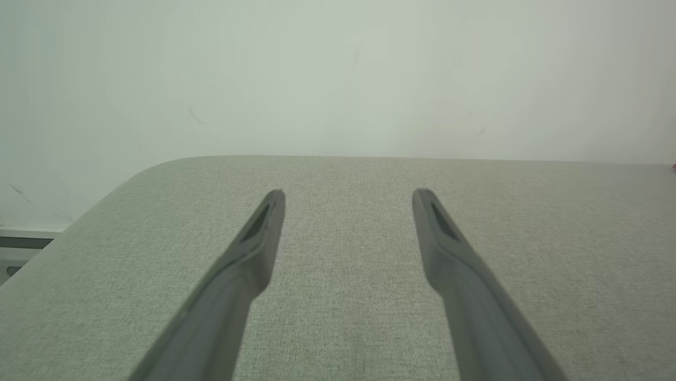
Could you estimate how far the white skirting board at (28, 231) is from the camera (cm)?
78.1
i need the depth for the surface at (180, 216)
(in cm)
34.7
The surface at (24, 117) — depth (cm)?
64.5
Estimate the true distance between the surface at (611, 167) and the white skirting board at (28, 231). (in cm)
128.9
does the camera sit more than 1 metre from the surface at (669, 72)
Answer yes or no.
No.
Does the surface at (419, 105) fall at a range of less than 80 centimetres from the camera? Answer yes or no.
Yes.
